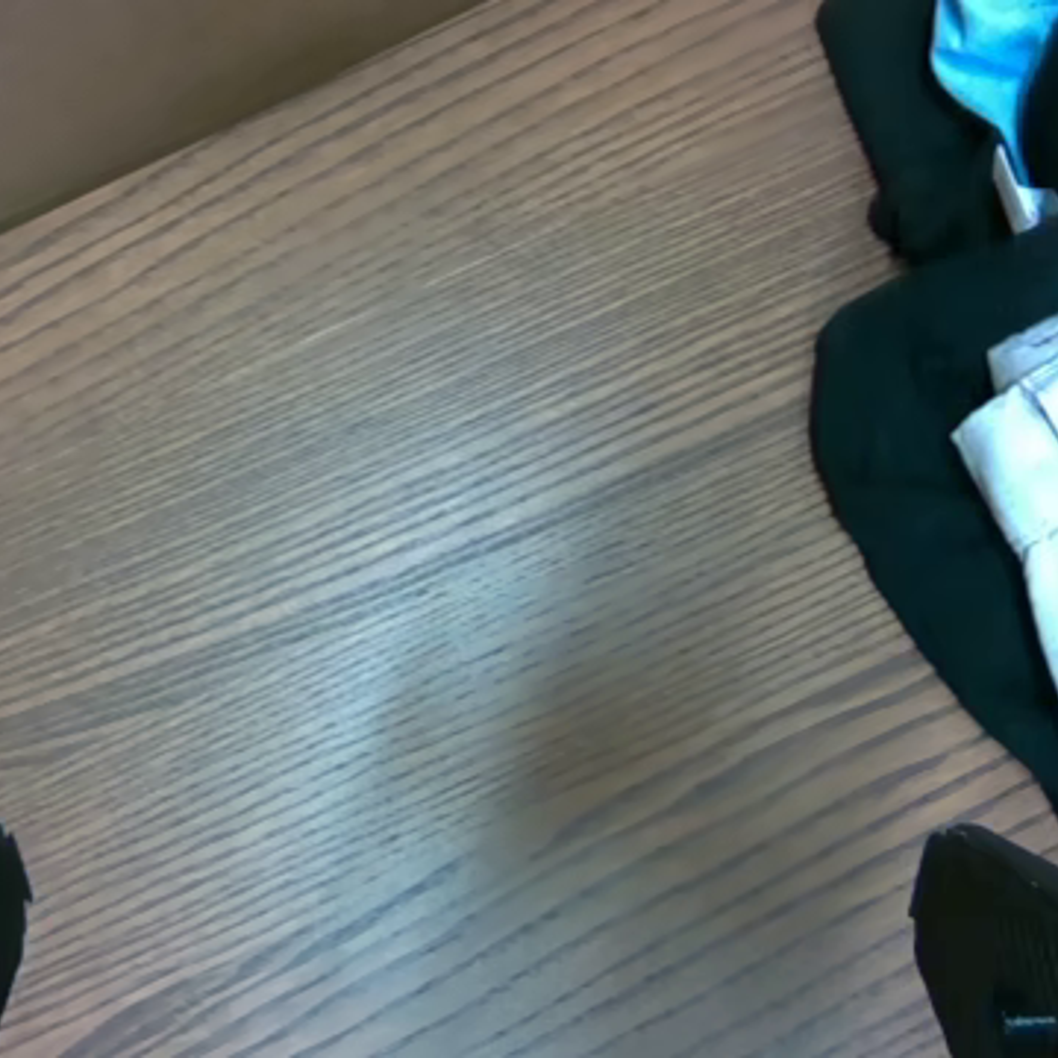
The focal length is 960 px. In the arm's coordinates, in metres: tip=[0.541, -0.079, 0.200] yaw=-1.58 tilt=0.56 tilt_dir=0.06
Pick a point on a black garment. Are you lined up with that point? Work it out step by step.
Black garment: at (918, 471)
Going straight down, the gripper lands at: (498, 720)
Gap right in the picture ≈ 0.127 m
Gap up in the picture ≈ 0.077 m
Picture right, in the arm's axes = (cos(yaw), sin(yaw)) = (cos(-1.58), sin(-1.58)) = (-0.009, -1.000)
Picture up, in the arm's axes = (-sin(yaw), cos(yaw)) = (1.000, -0.009)
Move = gap right · picture right + gap up · picture up = 0.127 · (-0.009, -1.000) + 0.077 · (1.000, -0.009) = (0.076, -0.128) m
Target = tip + move = (0.541, -0.079) + (0.076, -0.128) = (0.617, -0.207) m
Length of the move = √(0.076² + (-0.128)²) = 0.149 m
Lined up (within 0.02 m)? 0.149 ≥ 0.02, so no
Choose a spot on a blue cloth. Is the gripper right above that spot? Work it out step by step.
Blue cloth: at (991, 45)
Going straight down, the gripper lands at: (498, 720)
Gap right in the picture ≈ 0.146 m
Gap up in the picture ≈ 0.202 m
Picture right, in the arm's axes = (cos(yaw), sin(yaw)) = (cos(-1.58), sin(-1.58)) = (-0.009, -1.000)
Picture up, in the arm's axes = (-sin(yaw), cos(yaw)) = (1.000, -0.009)
Move = gap right · picture right + gap up · picture up = 0.146 · (-0.009, -1.000) + 0.202 · (1.000, -0.009) = (0.201, -0.148) m
Target = tip + move = (0.541, -0.079) + (0.201, -0.148) = (0.742, -0.227) m
Length of the move = √(0.201² + (-0.148)²) = 0.250 m
Lined up (within 0.02 m)? 0.250 ≥ 0.02, so no
